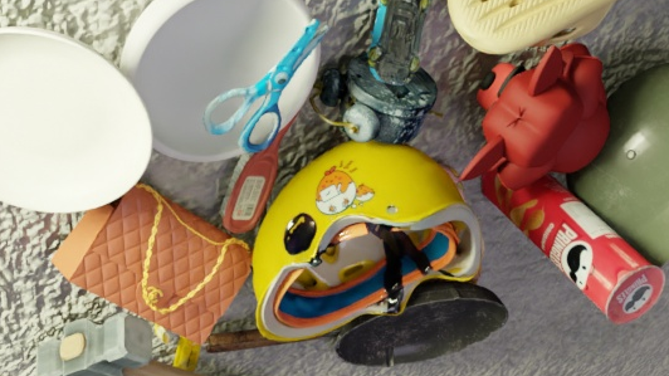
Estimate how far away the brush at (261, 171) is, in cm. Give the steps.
Opposite edges: (287, 122), (250, 231)
Actual size across the line of sight ≈ 10.9 cm
Apparent size = √((287 − 250)² + (231 − 122)²) = 115 px
Focal length ≈ 1150 px
Depth = focal length × actual size ÷ apparent size = 1150 × 10.9 ÷ 115 = 109.0 cm
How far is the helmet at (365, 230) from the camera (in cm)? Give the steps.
Opposite edges: (253, 244), (482, 244)
Actual size across the line of sight ≈ 22.6 cm
Apparent size = 482 − 253 = 229 px
Depth = focal length × actual size ÷ apparent size = 1150 × 22.6 ÷ 229 = 113.5 cm
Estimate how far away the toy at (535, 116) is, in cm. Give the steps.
Opposite edges: (461, 178), (599, 60)
Actual size across the line of sight ≈ 18.2 cm
Apparent size = √((599 − 461)² + (178 − 60)²) = 182 px
Depth = focal length × actual size ÷ apparent size = 1150 × 18.2 ÷ 182 = 115.0 cm
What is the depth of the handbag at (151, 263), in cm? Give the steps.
Opposite edges: (81, 217), (229, 305)
Actual size across the line of sight ≈ 16.2 cm
Apparent size = √((229 − 81)² + (305 − 217)²) = 172 px
Depth = focal length × actual size ÷ apparent size = 1150 × 16.2 ÷ 172 = 108.3 cm
